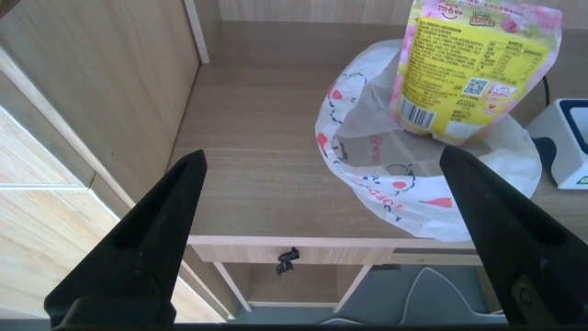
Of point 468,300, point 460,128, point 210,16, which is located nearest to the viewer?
point 460,128

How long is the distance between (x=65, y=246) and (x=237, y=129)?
11.04 inches

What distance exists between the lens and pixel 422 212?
0.999ft

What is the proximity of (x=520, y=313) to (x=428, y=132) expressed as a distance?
0.396 m

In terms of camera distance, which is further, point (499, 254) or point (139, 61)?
point (139, 61)

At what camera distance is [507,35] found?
1.116 ft

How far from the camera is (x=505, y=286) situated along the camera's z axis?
0.085m

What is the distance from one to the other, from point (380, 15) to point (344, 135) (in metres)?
0.336

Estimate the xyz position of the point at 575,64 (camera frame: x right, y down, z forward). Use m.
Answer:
(0.567, -0.212, 0.589)

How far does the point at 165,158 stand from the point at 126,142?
0.097m

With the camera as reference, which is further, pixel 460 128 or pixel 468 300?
pixel 468 300

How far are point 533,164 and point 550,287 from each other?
29.4 centimetres

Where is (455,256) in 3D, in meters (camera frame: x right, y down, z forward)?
(0.250, 0.130, 0.455)

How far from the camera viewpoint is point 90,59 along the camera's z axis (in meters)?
0.263

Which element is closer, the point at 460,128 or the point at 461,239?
the point at 461,239

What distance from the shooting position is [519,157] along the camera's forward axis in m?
0.295

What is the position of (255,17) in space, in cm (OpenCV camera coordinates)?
(-7.3, -31.9, 62.3)

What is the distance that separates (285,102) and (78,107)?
0.305 m

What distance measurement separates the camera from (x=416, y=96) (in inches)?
16.21

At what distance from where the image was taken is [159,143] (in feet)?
1.318

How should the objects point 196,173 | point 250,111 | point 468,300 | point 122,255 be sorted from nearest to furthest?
point 122,255 < point 196,173 < point 250,111 < point 468,300

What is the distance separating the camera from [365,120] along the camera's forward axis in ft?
1.526

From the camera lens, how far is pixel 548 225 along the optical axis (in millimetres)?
79
